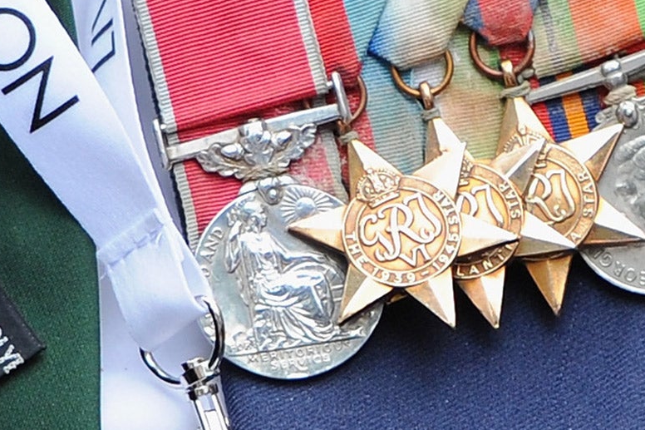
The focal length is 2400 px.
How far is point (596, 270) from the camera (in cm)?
44.9
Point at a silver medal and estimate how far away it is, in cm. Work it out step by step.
Location: (274, 260)
Edge pixels: (247, 124), (301, 377)
Apparent size = √((301 - 247)² + (377 - 124)²) = 259 px
True size ≈ 4.7 cm
Depth = focal length × true size / apparent size = 2400 × 4.7 / 259 = 43.6 cm
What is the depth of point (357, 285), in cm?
43.7
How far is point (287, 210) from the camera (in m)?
0.444
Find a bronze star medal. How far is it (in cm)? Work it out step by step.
Location: (401, 231)
Edge pixels: (289, 226), (516, 237)
Apparent size = √((516 - 289)² + (237 - 226)²) = 227 px
True size ≈ 4.1 cm
Depth = focal length × true size / apparent size = 2400 × 4.1 / 227 = 43.3 cm
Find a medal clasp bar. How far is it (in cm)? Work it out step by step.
Location: (269, 124)
Edge pixels: (162, 150), (351, 107)
Apparent size = √((351 - 162)² + (150 - 107)²) = 194 px
True size ≈ 3.6 cm
Depth = focal length × true size / apparent size = 2400 × 3.6 / 194 = 44.5 cm
